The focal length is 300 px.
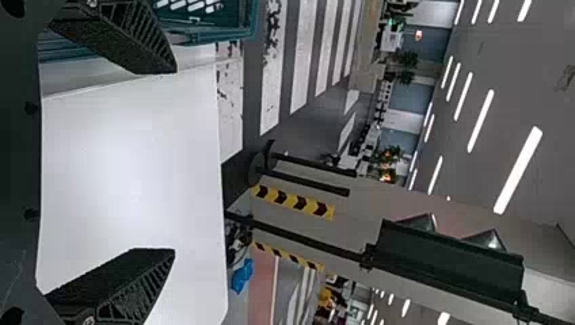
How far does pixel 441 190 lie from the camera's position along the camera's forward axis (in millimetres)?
7339

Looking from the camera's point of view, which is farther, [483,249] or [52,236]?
[483,249]

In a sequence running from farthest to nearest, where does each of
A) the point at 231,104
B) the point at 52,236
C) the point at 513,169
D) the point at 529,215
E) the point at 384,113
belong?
the point at 384,113
the point at 513,169
the point at 529,215
the point at 231,104
the point at 52,236

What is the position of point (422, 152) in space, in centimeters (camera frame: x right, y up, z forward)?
(549.0, 35.9, 1194.8)

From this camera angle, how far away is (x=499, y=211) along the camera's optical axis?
3.824 m

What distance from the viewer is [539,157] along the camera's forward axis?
10.655ft

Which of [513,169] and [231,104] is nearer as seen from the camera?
[231,104]

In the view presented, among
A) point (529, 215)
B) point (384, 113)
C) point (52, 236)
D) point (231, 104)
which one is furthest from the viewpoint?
point (384, 113)

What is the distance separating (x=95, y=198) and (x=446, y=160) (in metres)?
8.469

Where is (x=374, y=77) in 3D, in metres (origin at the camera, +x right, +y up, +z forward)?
(1.909, 1.827, 6.420)

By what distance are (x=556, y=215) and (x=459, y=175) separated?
12.332 feet

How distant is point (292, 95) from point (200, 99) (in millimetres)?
2765

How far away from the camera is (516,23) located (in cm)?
506.9

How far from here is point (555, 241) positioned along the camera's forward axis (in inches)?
94.35

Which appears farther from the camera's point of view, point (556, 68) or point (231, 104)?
point (556, 68)

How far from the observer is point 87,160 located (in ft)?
1.186

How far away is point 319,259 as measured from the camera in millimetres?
2783

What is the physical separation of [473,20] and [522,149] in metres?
6.965

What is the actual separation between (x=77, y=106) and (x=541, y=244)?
3.147m

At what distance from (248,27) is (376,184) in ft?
9.409

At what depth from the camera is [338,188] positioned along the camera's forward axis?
2.462 meters

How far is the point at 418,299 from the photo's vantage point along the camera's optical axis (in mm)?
2531

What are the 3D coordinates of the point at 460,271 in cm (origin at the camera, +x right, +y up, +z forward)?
(93.2, -59.8, 157.4)
